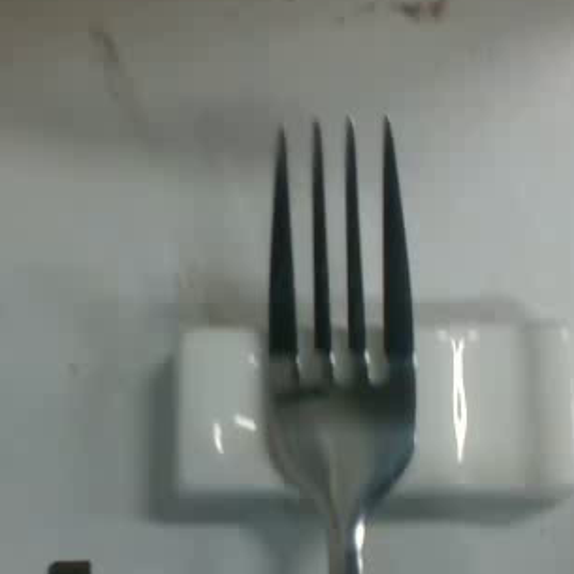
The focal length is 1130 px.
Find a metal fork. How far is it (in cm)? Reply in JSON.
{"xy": [343, 422], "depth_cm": 20.6}
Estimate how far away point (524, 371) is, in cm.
20.9
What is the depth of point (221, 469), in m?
0.211
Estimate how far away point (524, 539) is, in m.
0.212
